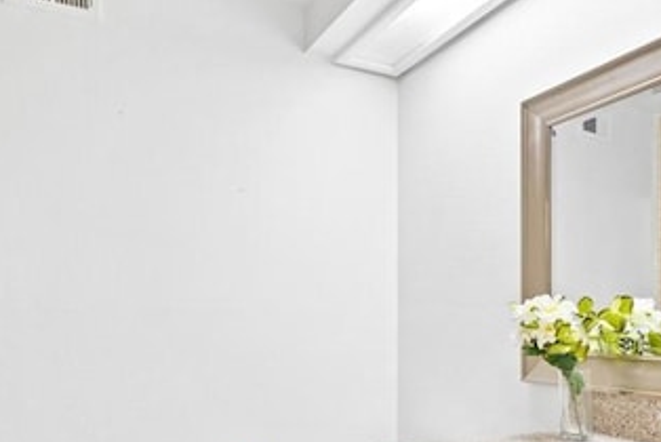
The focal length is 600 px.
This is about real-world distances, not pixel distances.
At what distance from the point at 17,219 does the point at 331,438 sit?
48.5 inches

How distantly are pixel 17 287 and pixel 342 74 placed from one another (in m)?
1.31

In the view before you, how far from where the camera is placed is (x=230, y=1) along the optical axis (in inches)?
87.0

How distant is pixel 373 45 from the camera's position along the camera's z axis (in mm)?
2190

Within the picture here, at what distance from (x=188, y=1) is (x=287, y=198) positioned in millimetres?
706

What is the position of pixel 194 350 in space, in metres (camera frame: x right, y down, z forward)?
(-0.44, 0.44, 1.98)

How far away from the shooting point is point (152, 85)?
2052 millimetres

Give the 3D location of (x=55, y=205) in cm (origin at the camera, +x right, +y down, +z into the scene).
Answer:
(-80, -3, 188)

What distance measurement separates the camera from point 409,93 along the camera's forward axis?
92.4 inches

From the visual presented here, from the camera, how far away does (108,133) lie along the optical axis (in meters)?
1.97

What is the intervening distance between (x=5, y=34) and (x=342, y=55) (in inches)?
40.9

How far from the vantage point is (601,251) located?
151 cm

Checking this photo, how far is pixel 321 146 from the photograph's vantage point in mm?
2268

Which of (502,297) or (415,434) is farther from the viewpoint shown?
(415,434)

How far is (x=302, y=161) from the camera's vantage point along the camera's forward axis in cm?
223

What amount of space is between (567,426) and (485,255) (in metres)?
0.63

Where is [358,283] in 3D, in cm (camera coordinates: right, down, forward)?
(11, 24, 225)

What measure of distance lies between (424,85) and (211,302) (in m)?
1.09

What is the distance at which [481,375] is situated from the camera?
1.82m

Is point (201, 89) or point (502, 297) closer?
point (502, 297)
